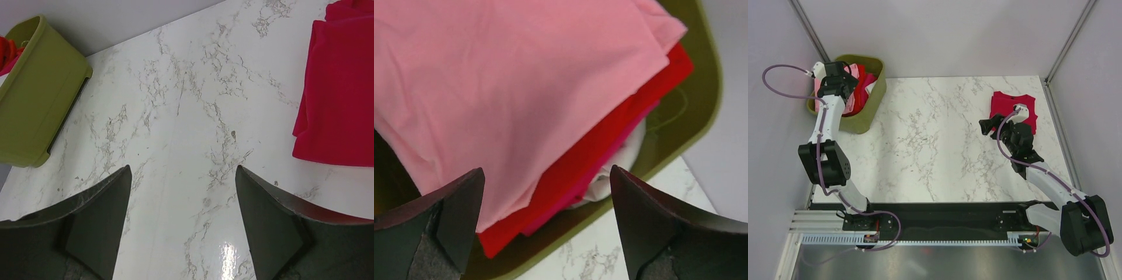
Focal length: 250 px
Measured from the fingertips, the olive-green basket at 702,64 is 26.6 centimetres away.
